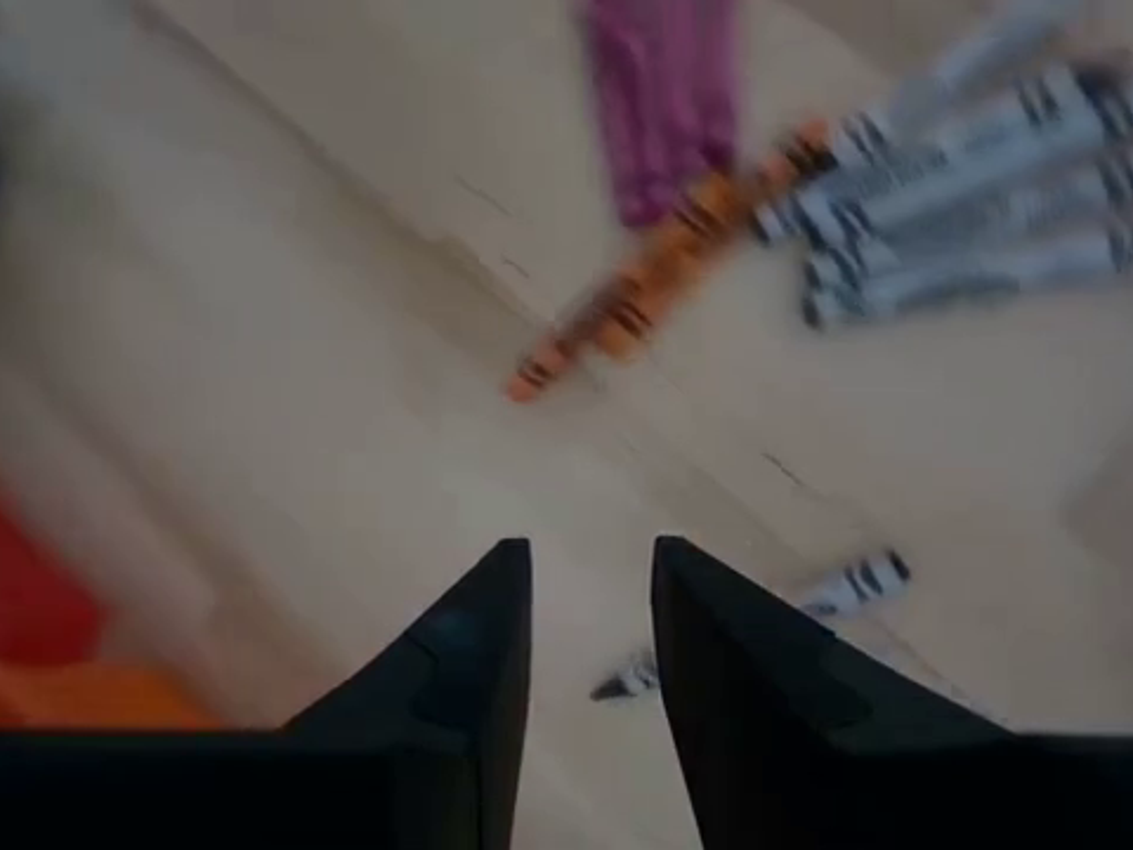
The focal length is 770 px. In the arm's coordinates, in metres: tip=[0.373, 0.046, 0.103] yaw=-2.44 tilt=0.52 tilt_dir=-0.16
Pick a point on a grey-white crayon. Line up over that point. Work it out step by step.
Grey-white crayon: at (1079, 260)
Spot straight below the gripper: (698, 505)
Gap right in the image ≈ 0.091 m
Gap up in the image ≈ 0.061 m
Image right, in the arm's axes = (cos(yaw), sin(yaw)) = (cos(-2.44), sin(-2.44)) = (-0.764, -0.645)
Image up, in the arm's axes = (-sin(yaw), cos(yaw)) = (0.645, -0.764)
Move = gap right * image right + gap up * image up = 0.091 * (-0.764, -0.645) + 0.061 * (0.645, -0.764) = (-0.030, -0.105) m
New position = tip + move = (0.373, 0.046) + (-0.030, -0.105) = (0.343, -0.059) m
Distance to move = sqrt((-0.030)^2 + (-0.105)^2) = 0.109 m
Lined up to begin with (within 0.02 m)? 0.109 >= 0.02, so no
